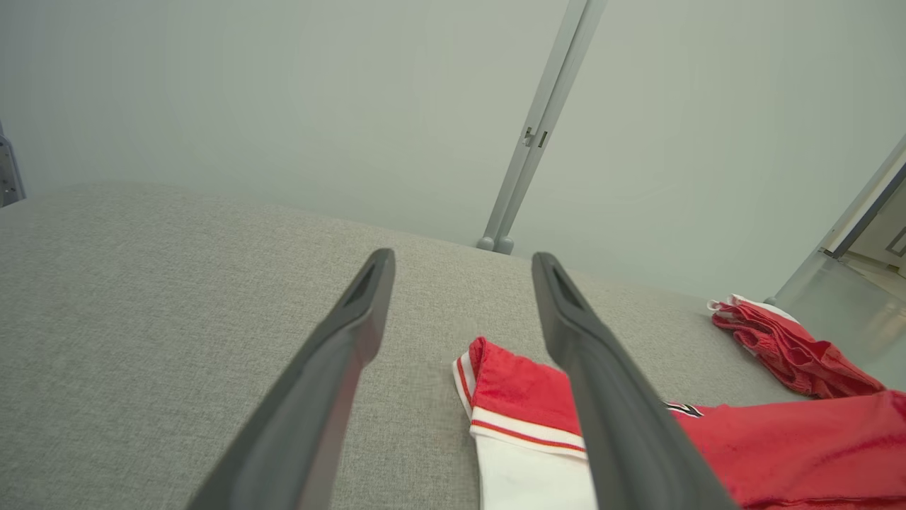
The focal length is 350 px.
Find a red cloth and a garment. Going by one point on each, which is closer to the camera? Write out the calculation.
Red cloth: at (810, 365), depth ≈ 35.4 cm
Garment: at (797, 454), depth ≈ 25.1 cm
Compare the depths: 25.1 < 35.4
Closer: garment
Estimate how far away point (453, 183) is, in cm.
72.6
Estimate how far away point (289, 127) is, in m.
0.635
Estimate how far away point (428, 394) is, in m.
0.239
